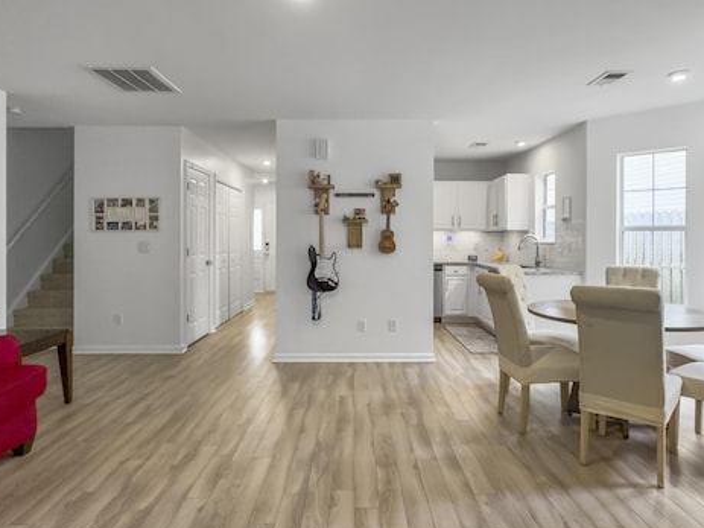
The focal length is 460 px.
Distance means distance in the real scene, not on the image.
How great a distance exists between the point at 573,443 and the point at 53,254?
646cm

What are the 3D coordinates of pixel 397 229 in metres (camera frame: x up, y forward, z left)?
(0.37, 4.72, -0.48)

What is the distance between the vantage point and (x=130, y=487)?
2506 mm

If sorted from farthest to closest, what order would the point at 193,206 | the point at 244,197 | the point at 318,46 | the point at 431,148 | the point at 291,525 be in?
the point at 244,197
the point at 193,206
the point at 431,148
the point at 318,46
the point at 291,525

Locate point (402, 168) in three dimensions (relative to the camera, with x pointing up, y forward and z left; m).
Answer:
(1.00, 4.69, -0.52)

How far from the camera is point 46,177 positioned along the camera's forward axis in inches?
247

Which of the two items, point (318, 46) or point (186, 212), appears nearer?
point (318, 46)

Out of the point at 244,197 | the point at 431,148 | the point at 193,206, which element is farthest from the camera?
the point at 244,197

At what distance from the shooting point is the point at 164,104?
13.7ft

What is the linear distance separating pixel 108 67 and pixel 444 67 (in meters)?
2.41

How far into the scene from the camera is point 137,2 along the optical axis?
2.32m

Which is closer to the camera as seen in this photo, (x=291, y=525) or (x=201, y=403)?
(x=291, y=525)

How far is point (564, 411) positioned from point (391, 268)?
80.7 inches

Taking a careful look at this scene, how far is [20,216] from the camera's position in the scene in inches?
245

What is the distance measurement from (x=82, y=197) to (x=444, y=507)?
4846 millimetres

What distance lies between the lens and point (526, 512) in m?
2.23

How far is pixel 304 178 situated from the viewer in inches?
184

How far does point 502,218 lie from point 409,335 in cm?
263

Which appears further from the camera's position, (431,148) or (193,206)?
(193,206)

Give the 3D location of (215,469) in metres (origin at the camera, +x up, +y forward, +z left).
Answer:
(-1.13, 2.68, 0.76)

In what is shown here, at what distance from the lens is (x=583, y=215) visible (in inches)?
191

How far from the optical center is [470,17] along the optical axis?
7.99 ft

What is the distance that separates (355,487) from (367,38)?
254 centimetres
